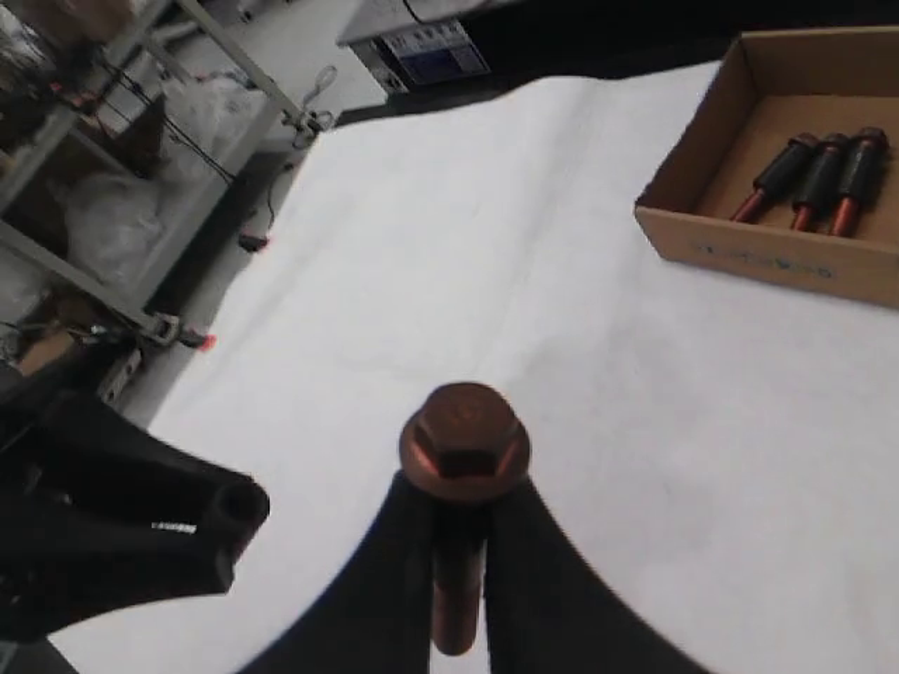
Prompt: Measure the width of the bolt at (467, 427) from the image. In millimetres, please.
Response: Just about 15 millimetres.

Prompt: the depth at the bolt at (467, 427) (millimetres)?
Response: About 95 millimetres.

